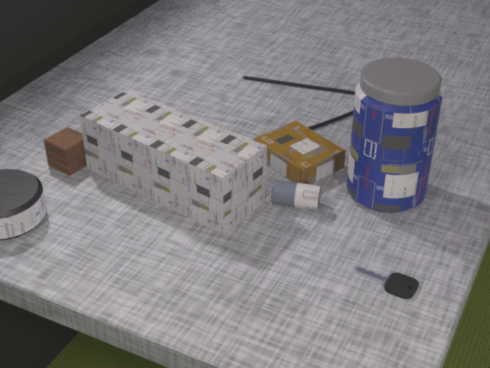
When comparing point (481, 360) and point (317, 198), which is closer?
point (317, 198)

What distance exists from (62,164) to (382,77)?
367 mm

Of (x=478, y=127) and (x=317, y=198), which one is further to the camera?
(x=478, y=127)

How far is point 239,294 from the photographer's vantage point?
0.70 m

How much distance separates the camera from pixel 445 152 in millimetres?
897

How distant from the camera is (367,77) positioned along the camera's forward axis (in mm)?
744

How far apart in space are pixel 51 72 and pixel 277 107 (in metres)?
0.33

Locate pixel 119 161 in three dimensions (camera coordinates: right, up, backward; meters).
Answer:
(-0.137, 0.024, -0.822)

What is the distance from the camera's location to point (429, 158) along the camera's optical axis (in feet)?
2.55

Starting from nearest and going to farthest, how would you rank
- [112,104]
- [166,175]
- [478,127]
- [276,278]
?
1. [276,278]
2. [166,175]
3. [112,104]
4. [478,127]

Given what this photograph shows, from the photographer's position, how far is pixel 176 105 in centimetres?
98.9

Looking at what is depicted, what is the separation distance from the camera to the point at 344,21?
1211mm

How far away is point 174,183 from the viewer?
2.560 ft

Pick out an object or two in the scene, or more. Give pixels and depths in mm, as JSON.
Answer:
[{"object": "jar", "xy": [393, 133], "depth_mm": 739}, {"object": "box", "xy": [176, 159], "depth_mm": 760}]

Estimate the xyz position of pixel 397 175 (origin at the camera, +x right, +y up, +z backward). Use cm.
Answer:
(15.4, 0.9, -76.6)

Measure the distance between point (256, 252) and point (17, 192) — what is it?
9.88 inches

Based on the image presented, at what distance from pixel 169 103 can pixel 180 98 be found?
0.059 ft

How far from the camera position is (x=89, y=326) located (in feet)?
2.26
